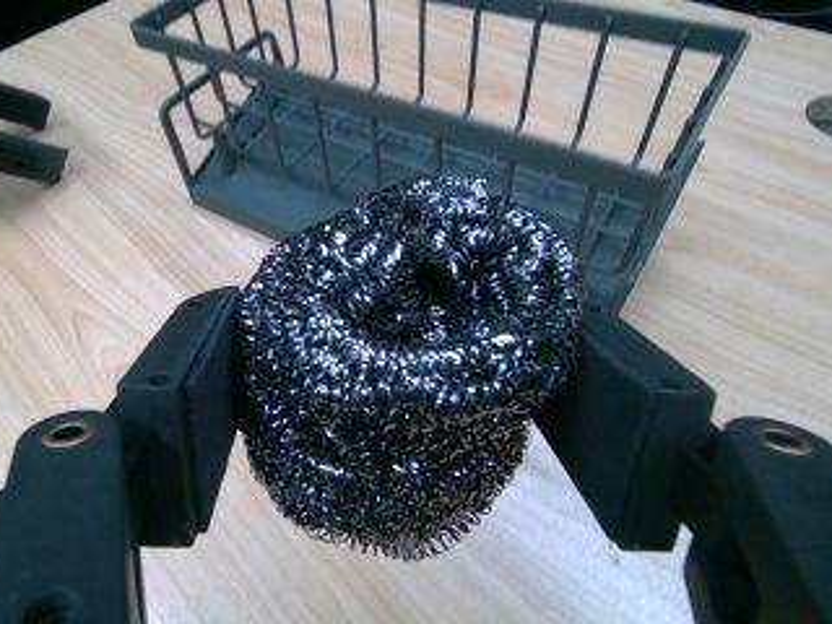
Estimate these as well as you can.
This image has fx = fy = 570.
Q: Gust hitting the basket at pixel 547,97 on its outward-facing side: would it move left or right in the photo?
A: Left.
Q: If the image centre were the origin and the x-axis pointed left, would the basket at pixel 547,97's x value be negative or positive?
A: Negative.
